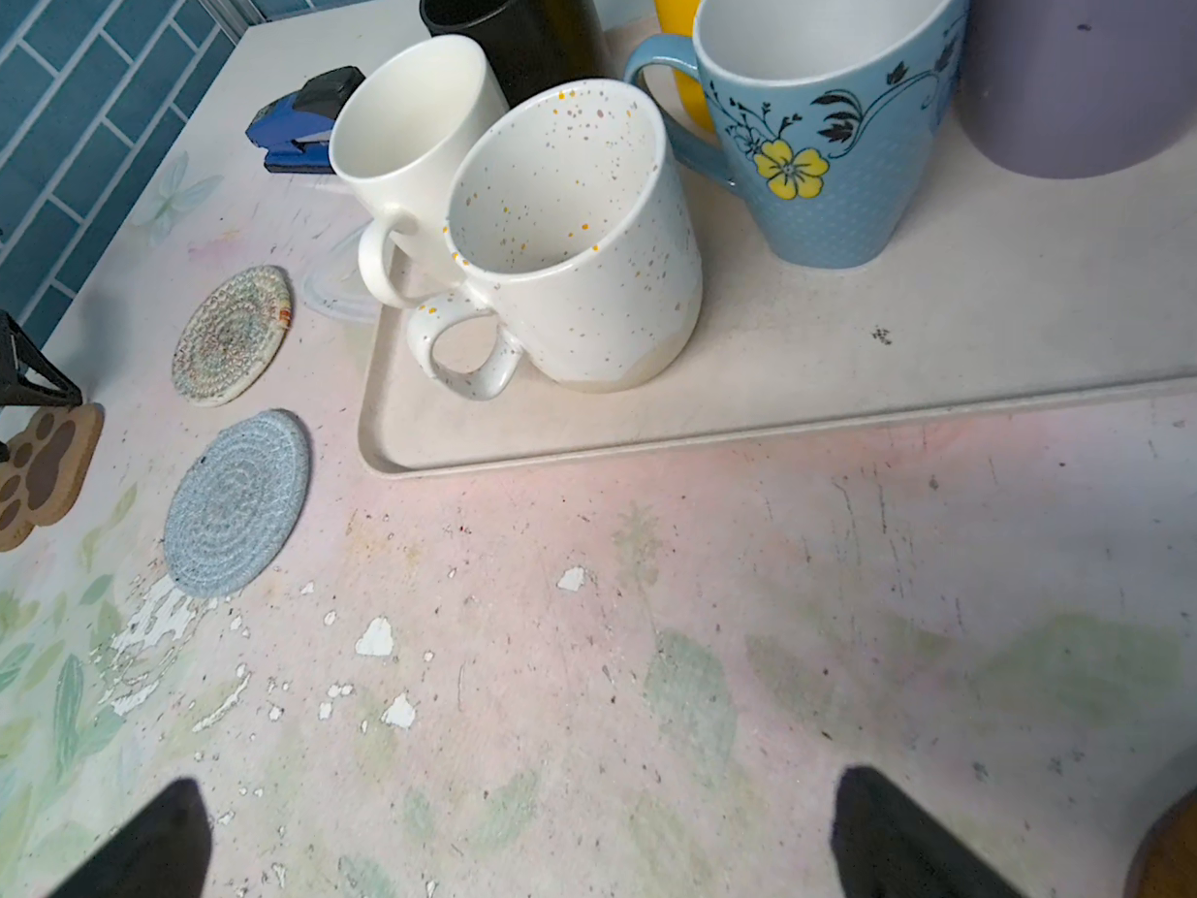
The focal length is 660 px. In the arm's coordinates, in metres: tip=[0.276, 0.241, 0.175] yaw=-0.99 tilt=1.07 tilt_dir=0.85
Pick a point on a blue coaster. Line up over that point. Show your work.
Blue coaster: at (241, 492)
Spot straight below the gripper: (721, 832)
Error right in the picture: about -0.247 m
Error up in the picture: about 0.166 m
Picture right, in the arm's axes = (cos(yaw), sin(yaw)) = (cos(-0.99), sin(-0.99)) = (0.549, -0.836)
Picture up, in the arm's axes = (-sin(yaw), cos(yaw)) = (0.836, 0.549)
Move = error right * picture right + error up * picture up = -0.247 * (0.549, -0.836) + 0.166 * (0.836, 0.549) = (0.003, 0.298) m
Goal = tip + move = (0.276, 0.241) + (0.003, 0.298) = (0.279, 0.539) m
Length of the move = sqrt(0.003^2 + 0.298^2) = 0.298 m
Lined up already (within 0.02 m)? 0.298 >= 0.02, so no
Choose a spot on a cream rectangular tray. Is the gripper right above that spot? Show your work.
Cream rectangular tray: at (1179, 273)
Spot straight below the gripper: (721, 832)
Error right in the picture: about 0.182 m
Error up in the picture: about 0.154 m
Picture right, in the arm's axes = (cos(yaw), sin(yaw)) = (cos(-0.99), sin(-0.99)) = (0.549, -0.836)
Picture up, in the arm's axes = (-sin(yaw), cos(yaw)) = (0.836, 0.549)
Move = error right * picture right + error up * picture up = 0.182 * (0.549, -0.836) + 0.154 * (0.836, 0.549) = (0.229, -0.068) m
Goal = tip + move = (0.276, 0.241) + (0.229, -0.068) = (0.505, 0.173) m
Length of the move = sqrt(0.229^2 + (-0.068)^2) = 0.239 m
Lined up (within 0.02 m)? 0.239 >= 0.02, so no
